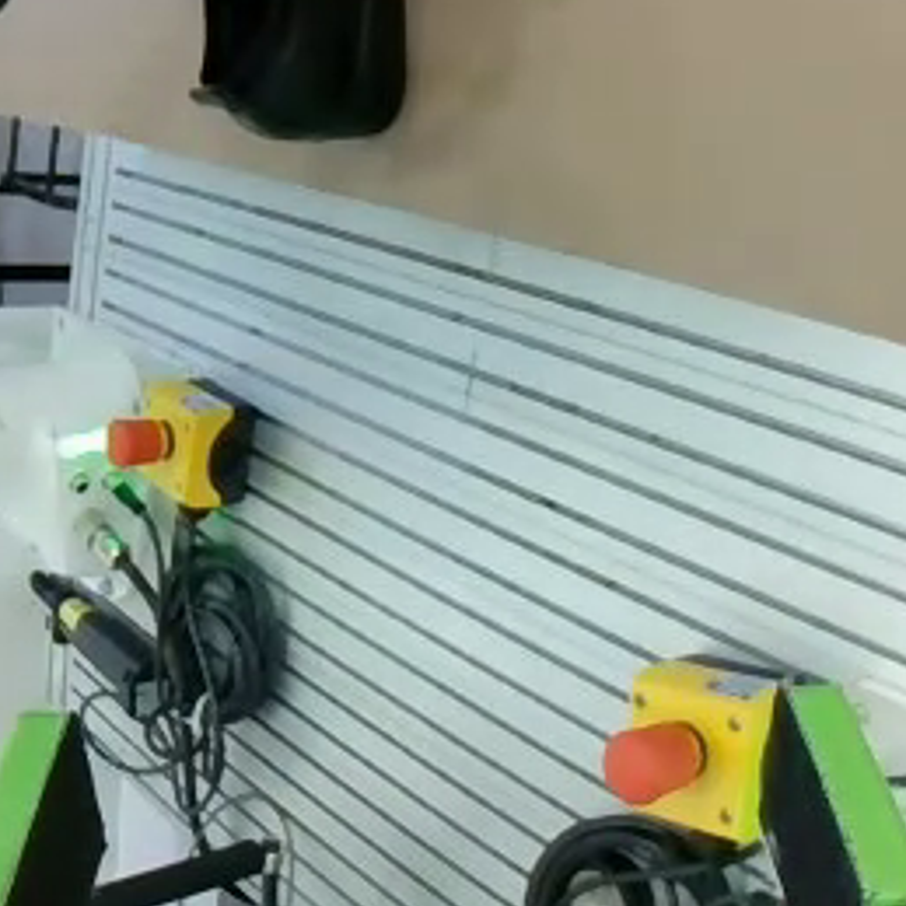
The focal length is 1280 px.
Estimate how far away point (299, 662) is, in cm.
94.2
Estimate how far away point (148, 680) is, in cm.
105.0
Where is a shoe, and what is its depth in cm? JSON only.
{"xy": [306, 61], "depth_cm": 58.0}
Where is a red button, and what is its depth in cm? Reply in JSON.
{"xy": [655, 760], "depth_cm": 58.7}
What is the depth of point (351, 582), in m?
0.893
